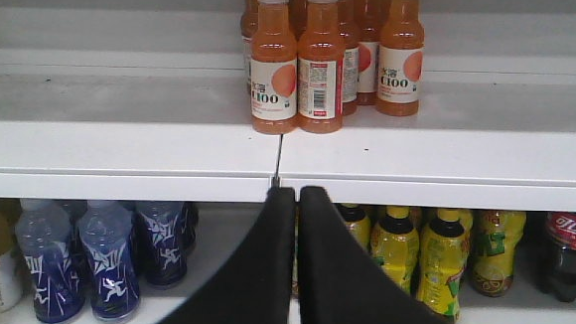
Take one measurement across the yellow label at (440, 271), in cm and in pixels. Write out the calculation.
Physical span ≈ 5.5 cm
Endpoints: (420, 269), (461, 274)
Span in pixels = √((461 - 420)² + (274 - 269)²) = 41 px
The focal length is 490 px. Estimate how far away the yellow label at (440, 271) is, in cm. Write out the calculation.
Distance = focal length × physical span / span in pixels = 490 × 5.5 / 41 = 65.7 cm
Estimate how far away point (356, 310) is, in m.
0.068
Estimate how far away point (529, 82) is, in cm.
86.2
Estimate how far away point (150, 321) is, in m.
0.744
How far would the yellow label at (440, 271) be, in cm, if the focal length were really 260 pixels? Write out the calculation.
Distance = focal length × physical span / span in pixels = 260 × 5.5 / 41 = 34.9 cm
